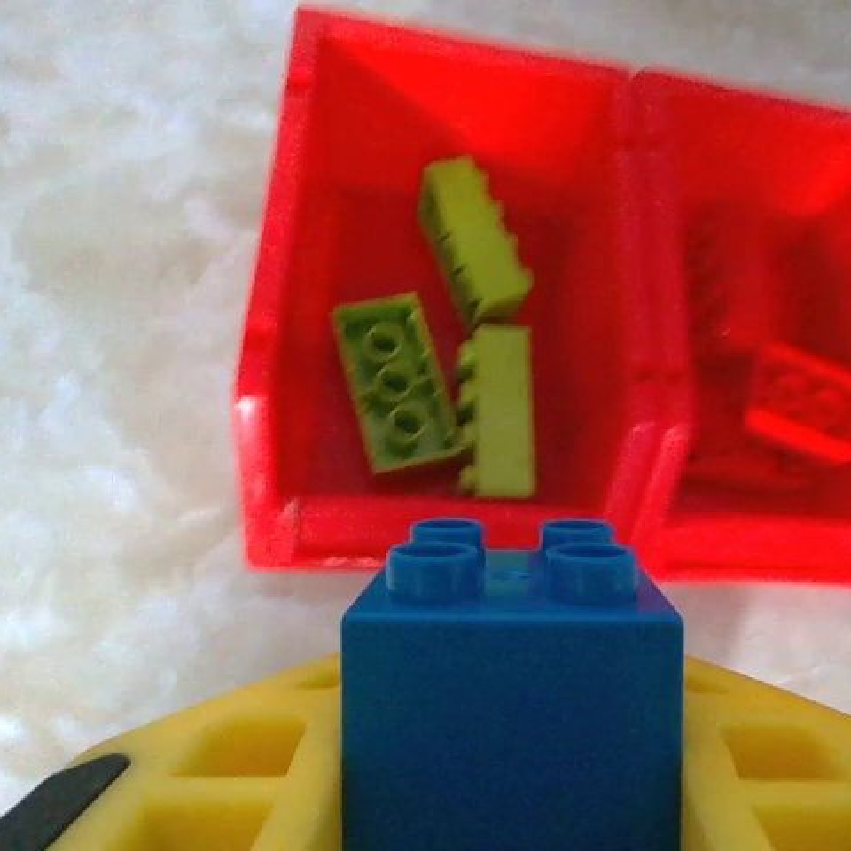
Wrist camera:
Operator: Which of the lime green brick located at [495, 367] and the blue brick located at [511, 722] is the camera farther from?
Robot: lime green brick
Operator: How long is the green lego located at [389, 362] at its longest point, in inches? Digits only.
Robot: 2.5
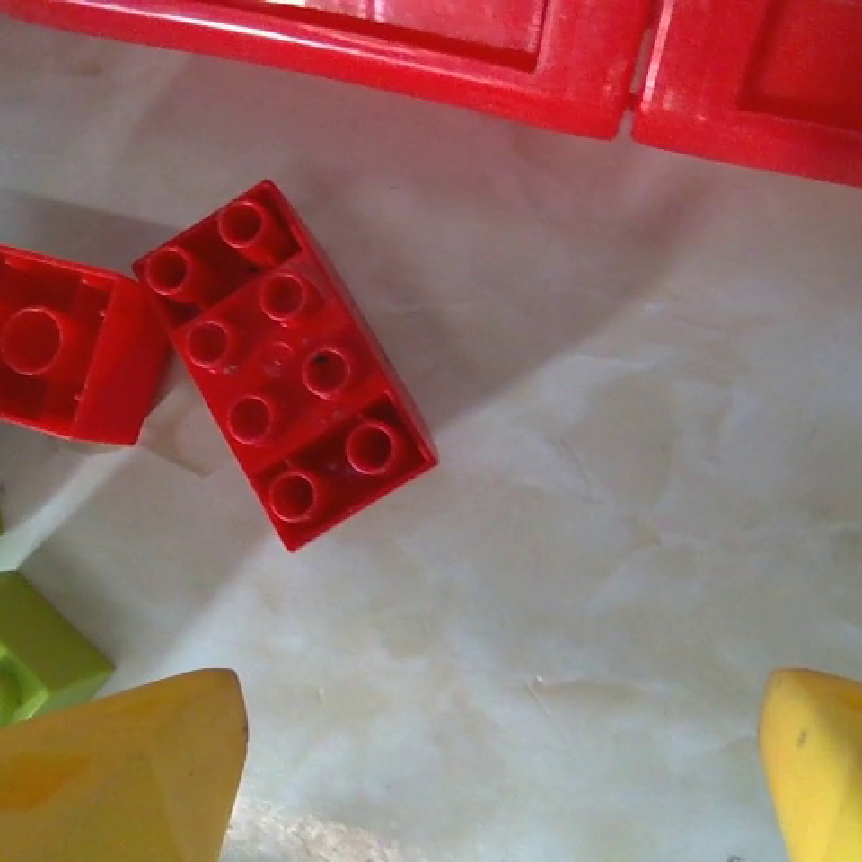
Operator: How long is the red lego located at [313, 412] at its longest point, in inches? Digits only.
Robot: 2.4
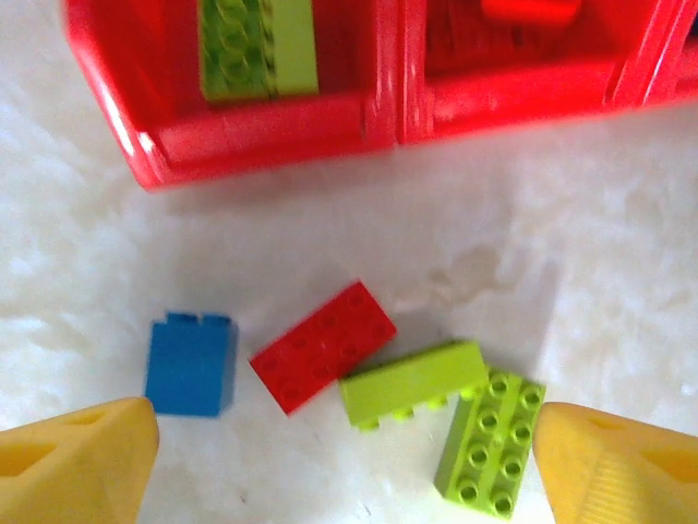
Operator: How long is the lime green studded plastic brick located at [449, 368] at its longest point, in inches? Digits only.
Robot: 2.5
